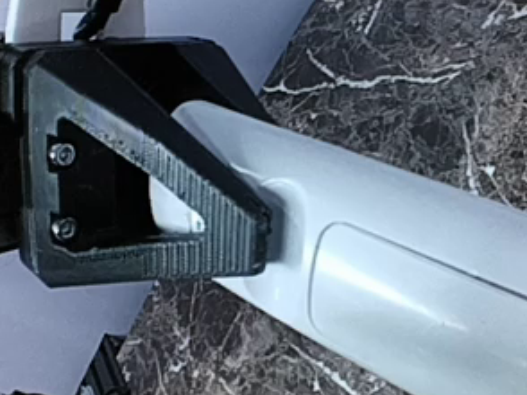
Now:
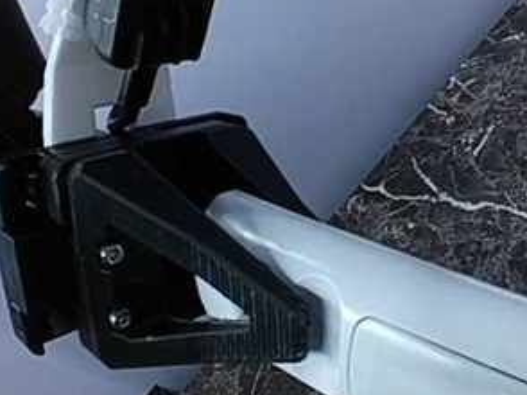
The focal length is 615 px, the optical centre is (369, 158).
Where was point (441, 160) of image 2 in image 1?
[335, 45]
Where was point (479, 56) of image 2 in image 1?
out of view
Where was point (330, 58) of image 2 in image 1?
out of view
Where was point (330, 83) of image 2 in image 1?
out of view
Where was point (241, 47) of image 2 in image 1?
out of view
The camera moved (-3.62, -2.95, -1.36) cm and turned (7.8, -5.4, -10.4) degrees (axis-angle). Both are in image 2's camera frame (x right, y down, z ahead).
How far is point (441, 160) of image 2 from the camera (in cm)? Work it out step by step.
In image 1: (335, 45)
Lens distortion: small
Corrected for the turn = (335, 45) rotated by (-7.8, 5.4, 10.4) degrees = (406, 131)
Parallax in x = 406 - 441 = -35 px
Pixels from centre = 406 - 369 = 37 px
Depth = (focal length · move right - pixels from centre · move ahead) / parallax = (615 · (-3.62) - 37 · (-1.36)) / (-35) = (-2226.3 - (-50.32)) / (-35) = -2175.98 / (-35) = 62.2 cm
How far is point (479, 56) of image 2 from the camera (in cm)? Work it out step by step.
In image 1: out of view, so can't triangulate
Depth by eye ≈ 69.9 cm
